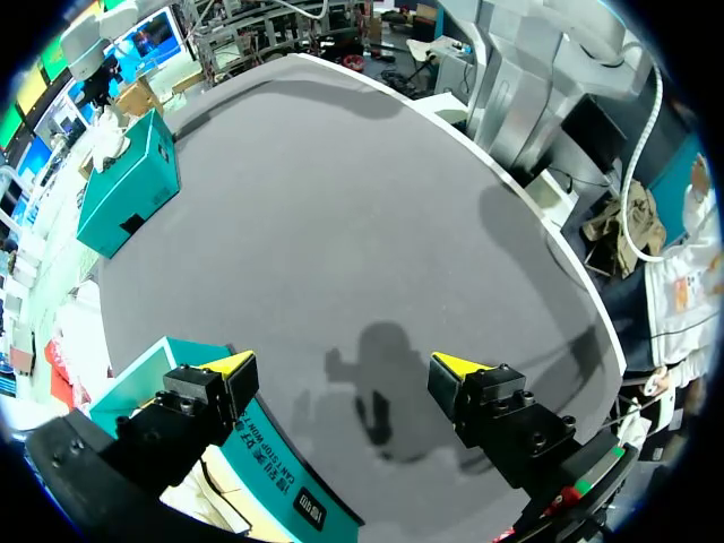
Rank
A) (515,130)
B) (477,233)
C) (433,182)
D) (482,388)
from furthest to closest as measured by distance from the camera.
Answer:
(515,130), (433,182), (477,233), (482,388)

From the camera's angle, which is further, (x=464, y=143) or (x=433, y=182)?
(x=464, y=143)

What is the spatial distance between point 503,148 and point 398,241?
63.2 centimetres

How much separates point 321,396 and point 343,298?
14.7 centimetres

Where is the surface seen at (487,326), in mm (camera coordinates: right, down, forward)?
(207, 88, 320)

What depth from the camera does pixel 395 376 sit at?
30.4 cm

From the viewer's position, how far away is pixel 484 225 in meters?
0.38

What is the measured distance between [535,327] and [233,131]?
0.81 metres

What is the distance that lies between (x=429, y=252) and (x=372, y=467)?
13.51 inches

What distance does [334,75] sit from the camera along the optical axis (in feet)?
1.97

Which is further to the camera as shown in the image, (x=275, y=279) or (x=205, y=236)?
(x=205, y=236)

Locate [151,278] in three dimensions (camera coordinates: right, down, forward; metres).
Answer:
(-0.425, 0.020, 0.371)

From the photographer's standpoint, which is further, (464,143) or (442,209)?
(464,143)

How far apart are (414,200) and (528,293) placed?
0.870 feet

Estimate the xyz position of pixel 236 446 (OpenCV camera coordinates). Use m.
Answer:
(-0.123, 0.188, 0.179)

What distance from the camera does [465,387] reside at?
79 millimetres

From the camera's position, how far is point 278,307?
345 mm

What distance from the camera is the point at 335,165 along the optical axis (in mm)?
437

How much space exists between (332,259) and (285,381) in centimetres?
19.7

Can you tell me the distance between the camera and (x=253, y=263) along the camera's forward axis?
372 mm

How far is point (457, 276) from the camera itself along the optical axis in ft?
1.15

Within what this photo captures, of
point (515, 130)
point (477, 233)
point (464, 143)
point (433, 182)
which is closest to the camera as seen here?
point (477, 233)

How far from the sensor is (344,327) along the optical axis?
331mm
